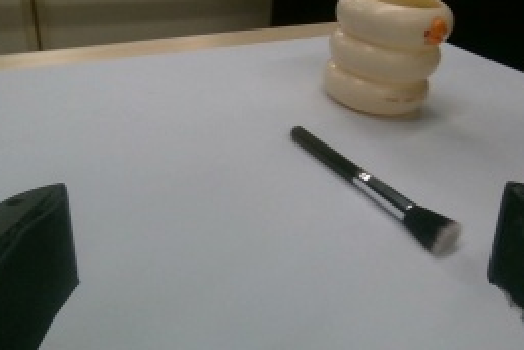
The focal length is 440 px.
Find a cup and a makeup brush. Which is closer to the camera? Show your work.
Cup: pixel (395, 21), depth ≈ 35.9 cm
Makeup brush: pixel (433, 228), depth ≈ 26.2 cm
Compare the depths: 26.2 < 35.9
Answer: makeup brush
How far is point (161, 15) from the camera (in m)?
1.630
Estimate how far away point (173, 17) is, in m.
1.663
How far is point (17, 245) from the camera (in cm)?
7.1
